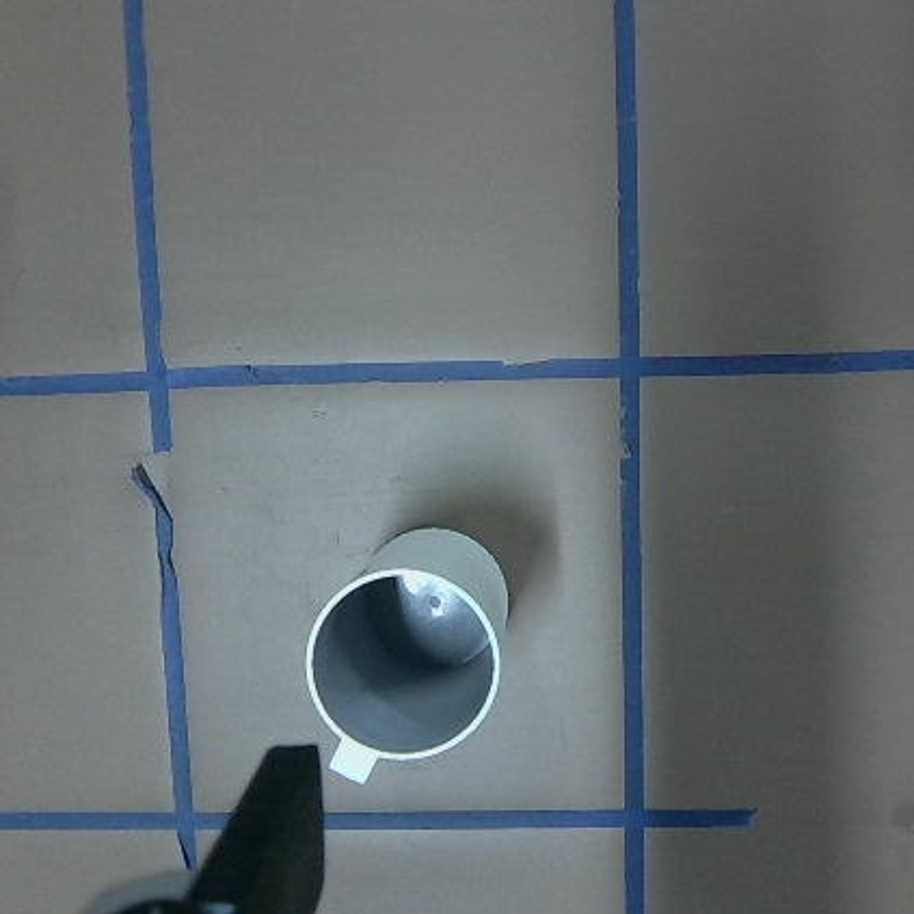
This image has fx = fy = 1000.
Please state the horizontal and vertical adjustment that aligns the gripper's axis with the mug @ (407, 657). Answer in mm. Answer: 82 millimeters left, then 108 millimeters down
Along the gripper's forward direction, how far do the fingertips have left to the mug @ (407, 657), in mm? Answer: 347 millimeters
